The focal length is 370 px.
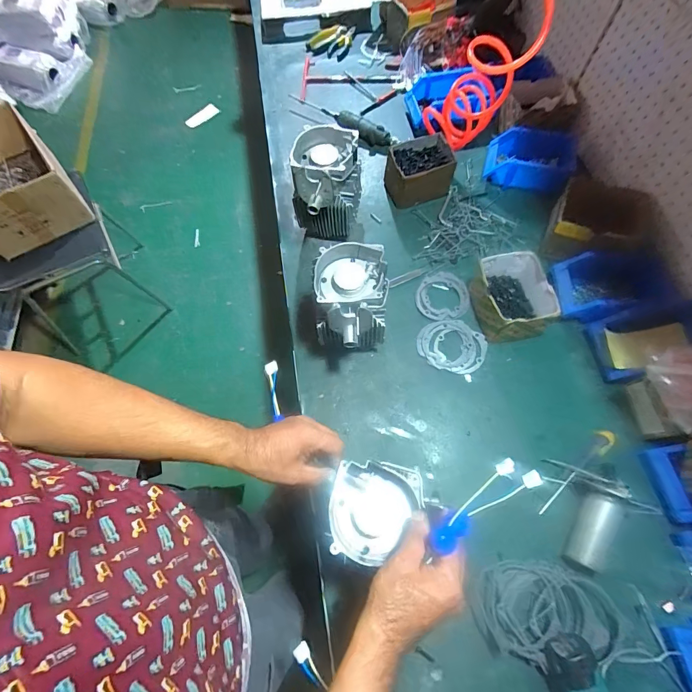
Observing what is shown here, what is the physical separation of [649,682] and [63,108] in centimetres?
307.0

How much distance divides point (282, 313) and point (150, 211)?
35.92 inches

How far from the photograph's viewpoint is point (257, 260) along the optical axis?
1.751 meters

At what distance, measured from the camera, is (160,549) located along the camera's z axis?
0.979 ft

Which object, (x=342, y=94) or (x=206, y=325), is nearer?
(x=342, y=94)

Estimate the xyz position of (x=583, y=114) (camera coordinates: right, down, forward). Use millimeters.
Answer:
(566, -551, 890)

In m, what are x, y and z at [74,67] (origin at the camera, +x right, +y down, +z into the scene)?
(-1.491, -1.530, 2.050)

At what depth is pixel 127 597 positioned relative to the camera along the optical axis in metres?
0.245

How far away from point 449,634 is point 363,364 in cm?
45.4

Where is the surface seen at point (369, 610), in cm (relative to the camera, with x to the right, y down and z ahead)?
(2.3, 25.7, 36.4)

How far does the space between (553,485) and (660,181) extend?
0.612 metres

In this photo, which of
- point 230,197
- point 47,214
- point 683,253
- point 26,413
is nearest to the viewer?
point 26,413

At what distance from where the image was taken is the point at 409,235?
2.859 ft

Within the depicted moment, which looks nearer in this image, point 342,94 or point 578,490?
point 578,490

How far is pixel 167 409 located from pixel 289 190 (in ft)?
2.303

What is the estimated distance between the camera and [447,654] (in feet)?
1.842

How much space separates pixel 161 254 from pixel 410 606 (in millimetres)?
1784

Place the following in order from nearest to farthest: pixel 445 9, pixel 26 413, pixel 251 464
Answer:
pixel 26 413 → pixel 251 464 → pixel 445 9

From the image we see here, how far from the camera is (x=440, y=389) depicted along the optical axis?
0.721m

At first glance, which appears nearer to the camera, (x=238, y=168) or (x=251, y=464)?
(x=251, y=464)

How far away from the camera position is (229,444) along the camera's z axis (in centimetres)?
43.8

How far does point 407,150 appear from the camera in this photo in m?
0.867

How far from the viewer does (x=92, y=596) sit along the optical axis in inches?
8.85
